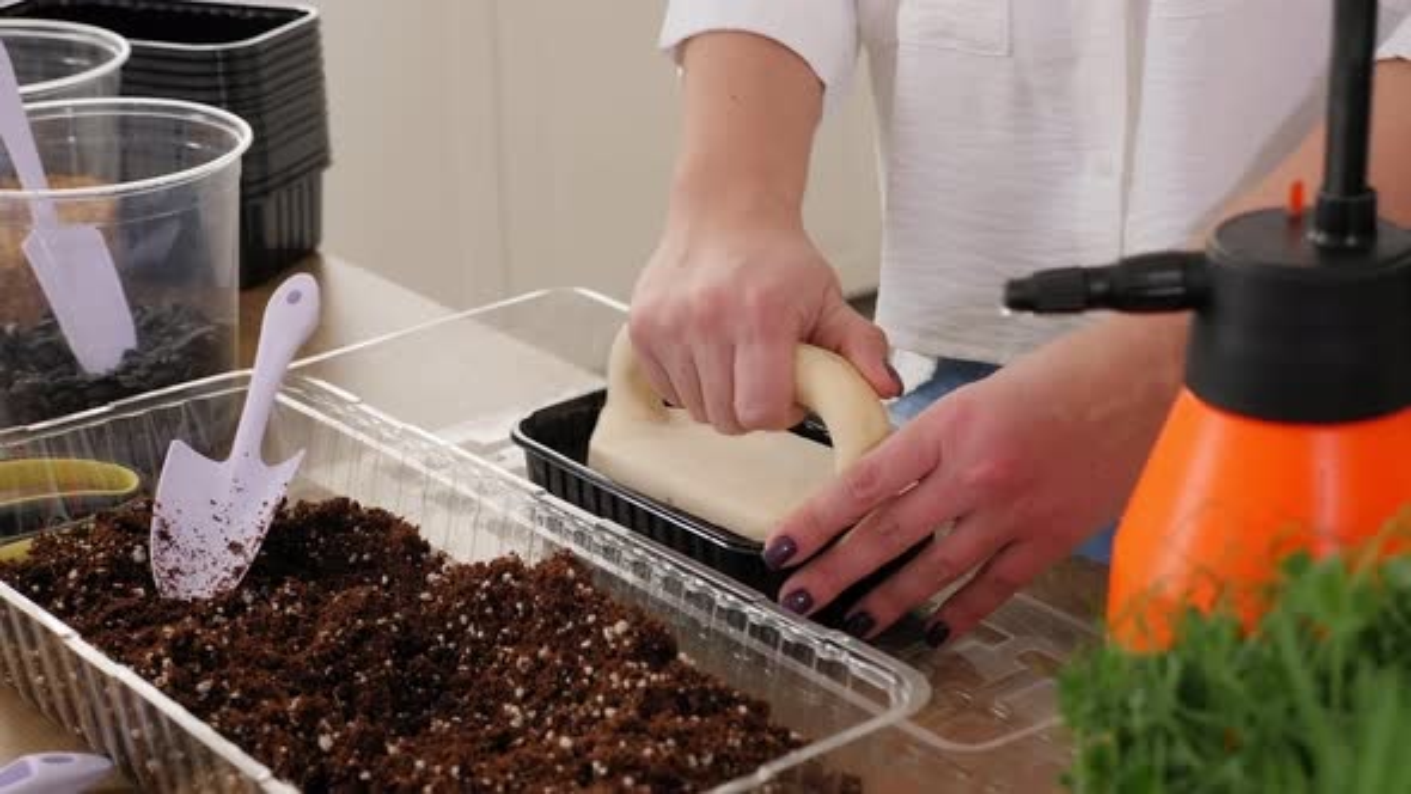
The range from the camera to the surface at (1333, 269) is 0.99 metres.
The difference in camera distance, the surface at (907, 101) minus the surface at (792, 668), is 0.36 metres.
Measured from the camera, the black seedling tray at (646, 512) is 1.49 metres away.
From the lens, the white plastic scoop at (237, 484) is about 1.55 metres away.
The distance from the camera to the surface at (658, 326) is 1.54 metres.
